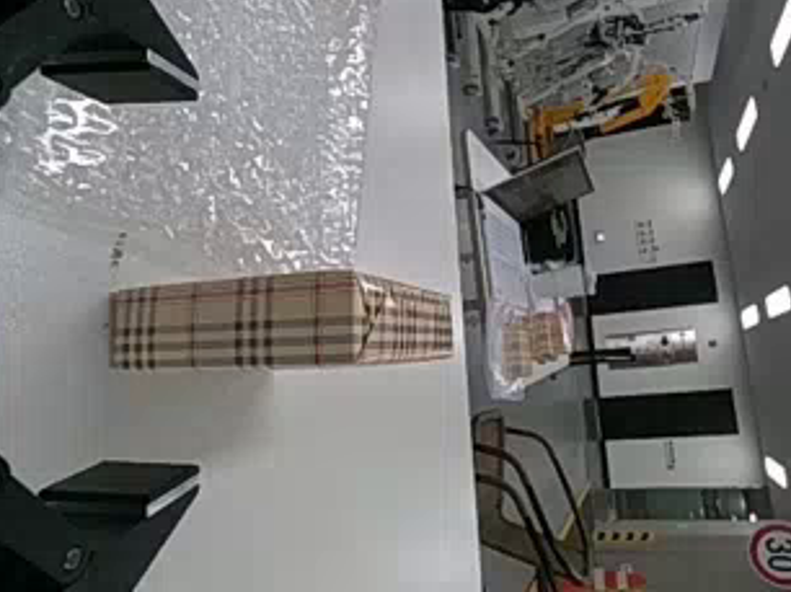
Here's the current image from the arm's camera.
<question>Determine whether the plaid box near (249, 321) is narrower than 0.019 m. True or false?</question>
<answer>false</answer>
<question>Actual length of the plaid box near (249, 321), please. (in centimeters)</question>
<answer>13.7 cm</answer>
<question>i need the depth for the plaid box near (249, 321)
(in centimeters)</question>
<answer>19.3 cm</answer>
